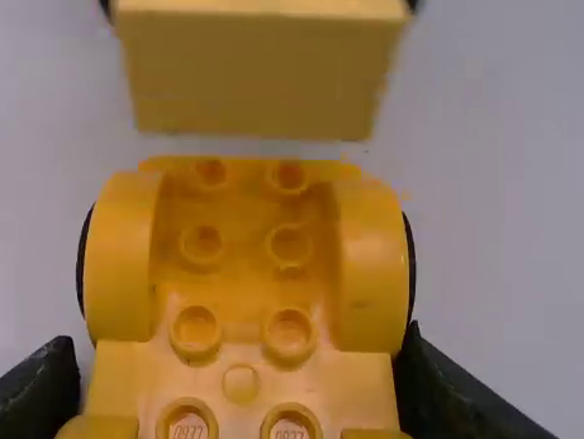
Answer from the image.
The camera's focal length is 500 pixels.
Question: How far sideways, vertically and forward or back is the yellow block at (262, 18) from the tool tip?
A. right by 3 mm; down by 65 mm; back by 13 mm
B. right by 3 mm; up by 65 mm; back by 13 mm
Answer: B.

